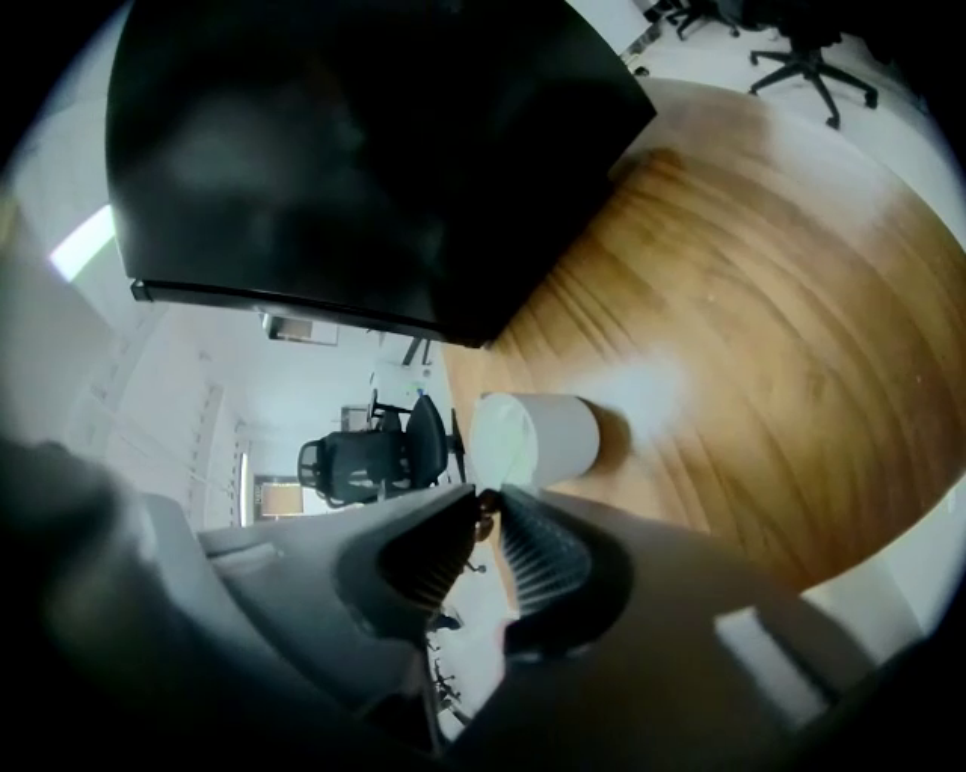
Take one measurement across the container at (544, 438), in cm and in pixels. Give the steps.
True span ~ 11.3 cm
Edges: (470, 440), (600, 444)
Apparent span = sqrt((600 - 470)**2 + (444 - 440)**2) = 130 px
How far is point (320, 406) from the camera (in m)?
3.293
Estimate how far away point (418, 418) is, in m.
1.425
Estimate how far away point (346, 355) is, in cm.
254.3
